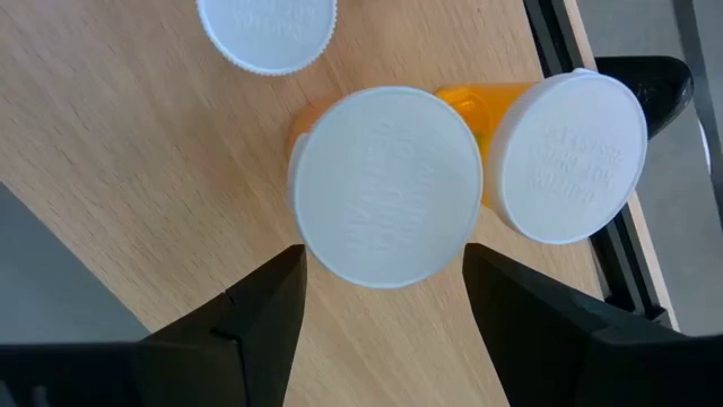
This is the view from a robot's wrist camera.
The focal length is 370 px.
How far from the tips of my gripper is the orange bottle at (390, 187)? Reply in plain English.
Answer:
Distance from the claw tips to the orange bottle at (390, 187) is estimated at 3.7 cm.
